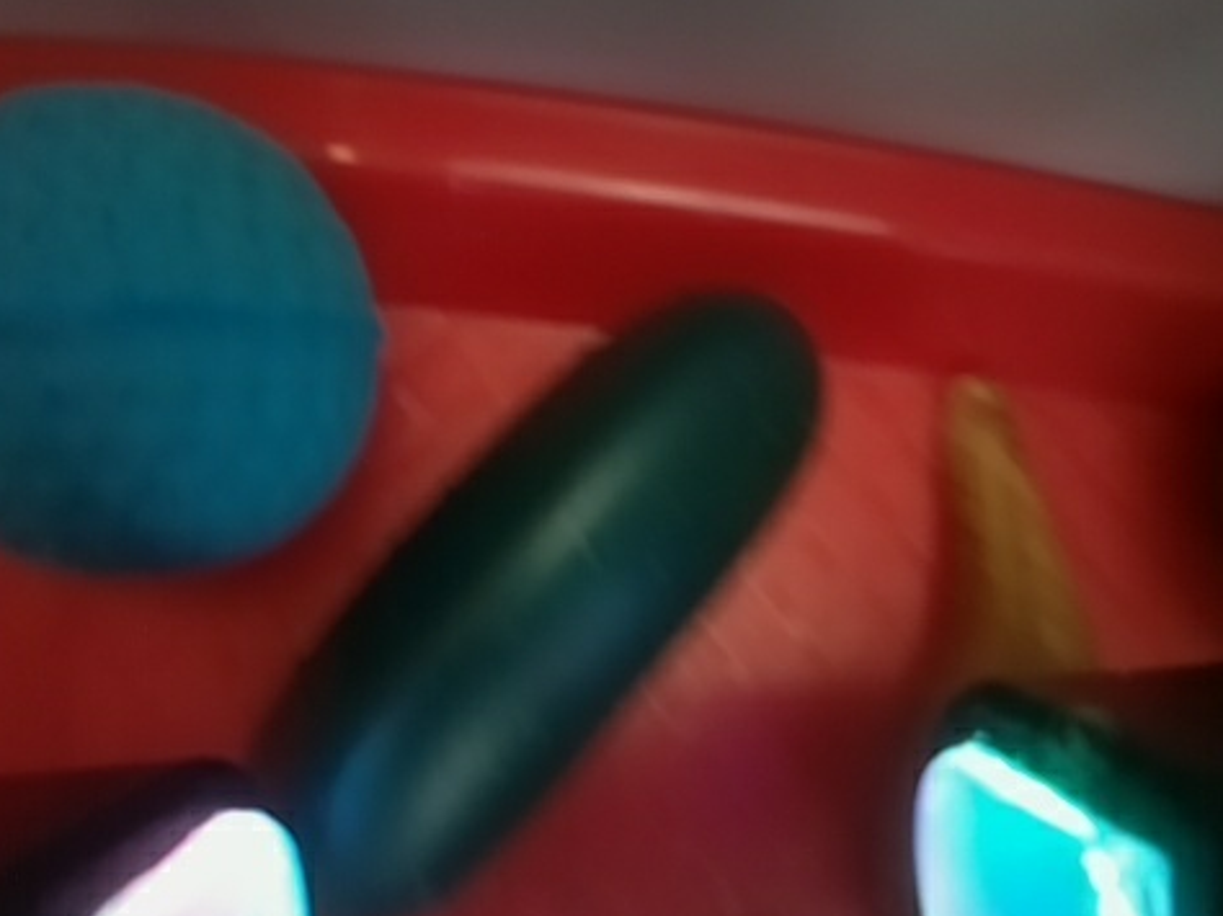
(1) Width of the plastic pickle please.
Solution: 2.2 centimetres
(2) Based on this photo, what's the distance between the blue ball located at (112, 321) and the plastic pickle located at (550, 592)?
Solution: 3.7 centimetres
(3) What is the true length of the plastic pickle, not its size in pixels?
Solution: 6.3 centimetres
